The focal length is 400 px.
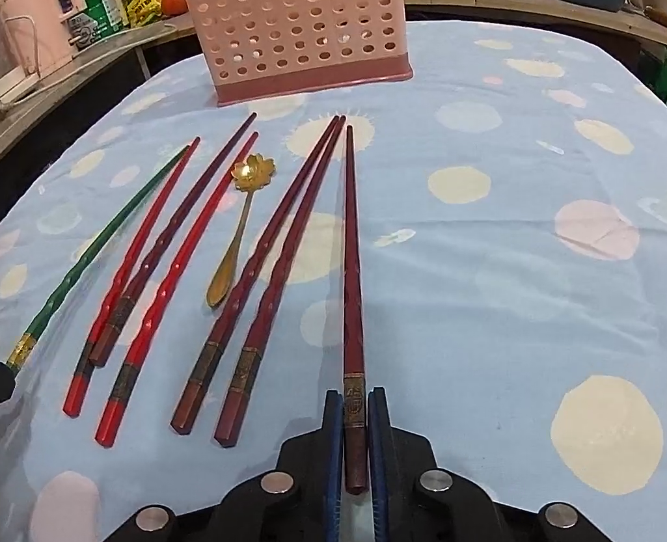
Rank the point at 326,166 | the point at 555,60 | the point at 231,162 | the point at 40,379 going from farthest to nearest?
the point at 555,60
the point at 231,162
the point at 326,166
the point at 40,379

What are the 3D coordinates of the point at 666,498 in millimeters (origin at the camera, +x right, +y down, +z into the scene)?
(116, 77, 87)

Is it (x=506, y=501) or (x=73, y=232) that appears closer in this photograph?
(x=506, y=501)

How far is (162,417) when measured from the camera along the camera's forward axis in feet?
0.485

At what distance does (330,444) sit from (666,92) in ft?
3.315

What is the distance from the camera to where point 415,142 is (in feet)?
0.819

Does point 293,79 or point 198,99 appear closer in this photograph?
point 293,79

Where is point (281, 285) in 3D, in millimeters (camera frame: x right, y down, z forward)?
(-24, 6, 183)

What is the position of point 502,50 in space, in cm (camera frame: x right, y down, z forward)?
(18.5, -25.6, 38.1)

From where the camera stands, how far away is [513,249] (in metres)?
0.176

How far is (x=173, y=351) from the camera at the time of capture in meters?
0.170

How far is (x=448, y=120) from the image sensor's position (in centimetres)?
26.5

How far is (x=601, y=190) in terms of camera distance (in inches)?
7.65

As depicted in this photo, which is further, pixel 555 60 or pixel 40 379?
pixel 555 60

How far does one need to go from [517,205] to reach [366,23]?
21.6cm

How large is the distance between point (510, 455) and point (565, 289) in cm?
7.9

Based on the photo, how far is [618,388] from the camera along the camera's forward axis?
120 millimetres

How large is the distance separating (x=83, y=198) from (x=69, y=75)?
0.318m

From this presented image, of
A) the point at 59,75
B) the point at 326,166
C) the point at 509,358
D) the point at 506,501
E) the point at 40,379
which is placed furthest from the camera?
the point at 59,75

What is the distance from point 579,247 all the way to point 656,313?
0.165ft

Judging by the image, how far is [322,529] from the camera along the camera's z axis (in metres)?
0.060

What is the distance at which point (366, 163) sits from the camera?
0.242 metres

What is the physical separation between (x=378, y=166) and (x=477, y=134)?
75 mm
